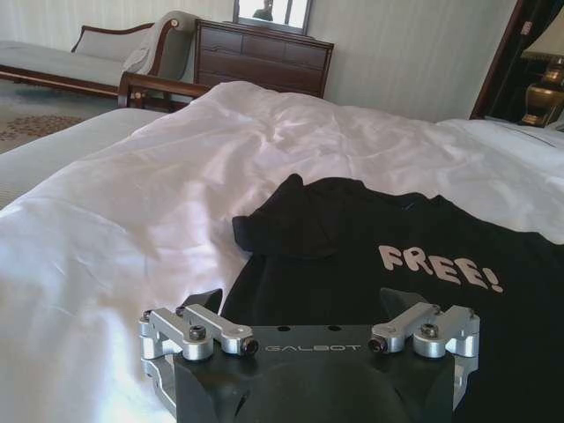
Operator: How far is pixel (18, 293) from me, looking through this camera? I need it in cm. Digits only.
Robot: 29
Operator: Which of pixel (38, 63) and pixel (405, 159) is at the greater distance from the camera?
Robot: pixel (38, 63)
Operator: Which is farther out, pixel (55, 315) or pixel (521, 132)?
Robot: pixel (521, 132)
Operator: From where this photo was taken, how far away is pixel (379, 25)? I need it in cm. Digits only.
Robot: 318
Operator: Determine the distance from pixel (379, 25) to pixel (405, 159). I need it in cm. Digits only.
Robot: 284
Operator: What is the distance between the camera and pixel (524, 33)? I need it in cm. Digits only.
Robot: 302
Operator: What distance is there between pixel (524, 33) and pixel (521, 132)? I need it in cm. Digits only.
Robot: 249
